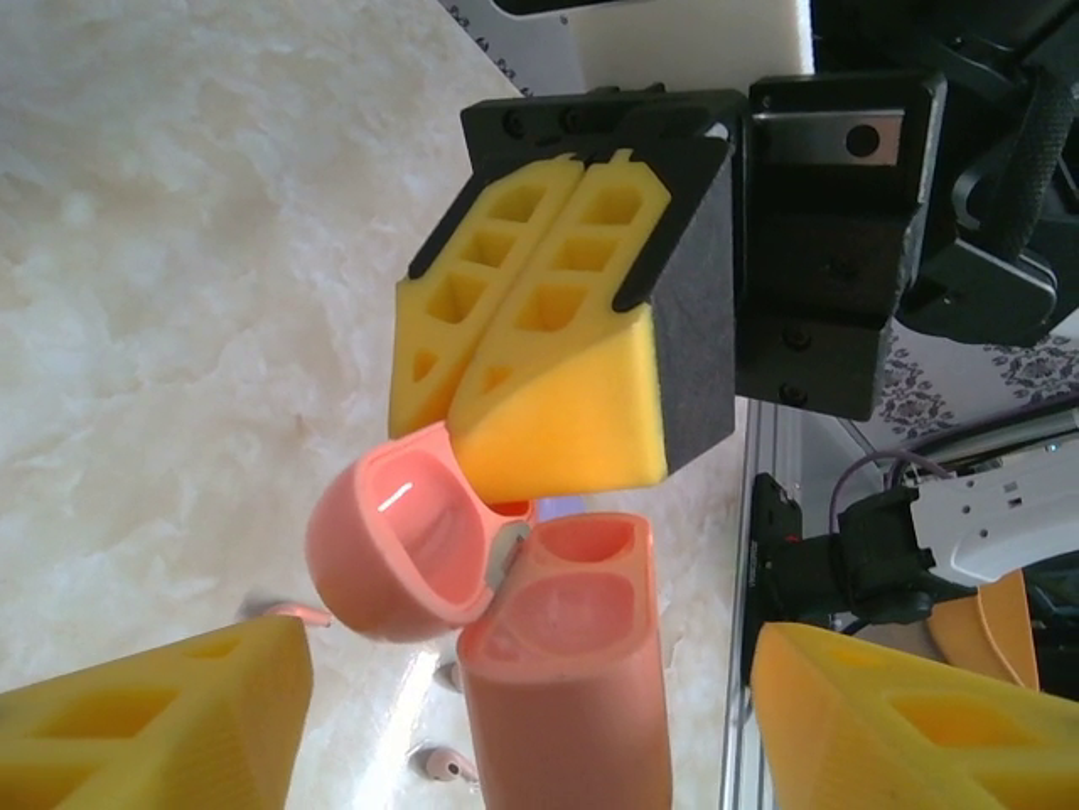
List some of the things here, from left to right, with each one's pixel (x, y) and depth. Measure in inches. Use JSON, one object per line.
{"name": "pink earbud", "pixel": [312, 616], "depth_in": 11.4}
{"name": "pink earbud", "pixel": [442, 763], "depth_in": 12.1}

